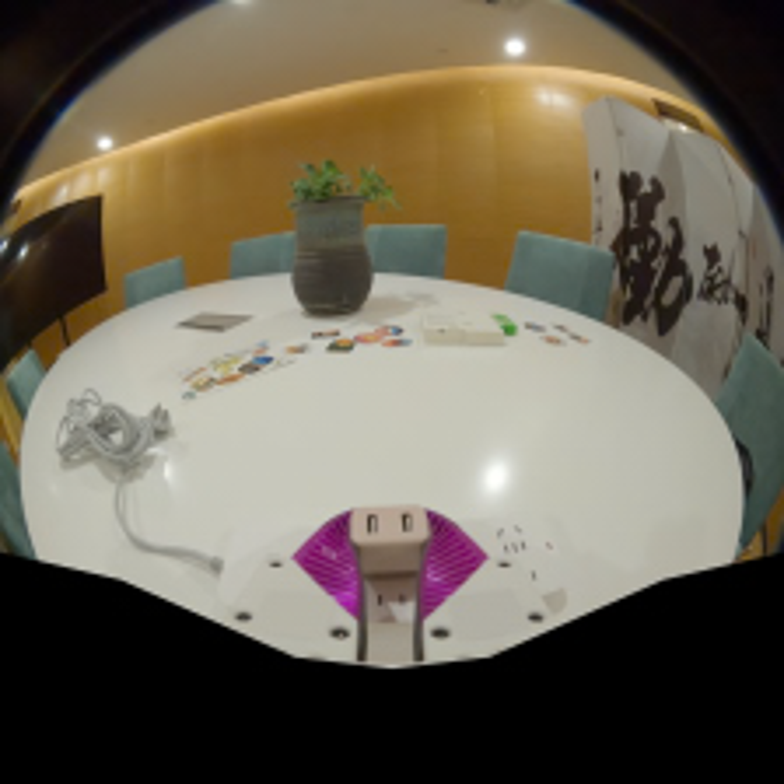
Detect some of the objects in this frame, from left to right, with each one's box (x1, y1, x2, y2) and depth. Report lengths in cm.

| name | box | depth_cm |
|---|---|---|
| teal chair | [122, 256, 186, 308] | 141.9 |
| gray notebook | [178, 312, 252, 332] | 75.5 |
| teal chair | [231, 231, 294, 280] | 153.6 |
| dark ceramic vase | [294, 196, 374, 315] | 63.0 |
| teal chair | [364, 224, 448, 276] | 146.2 |
| white power strip | [420, 308, 504, 346] | 54.1 |
| green plastic object | [494, 315, 518, 336] | 59.2 |
| teal chair | [504, 231, 616, 322] | 102.9 |

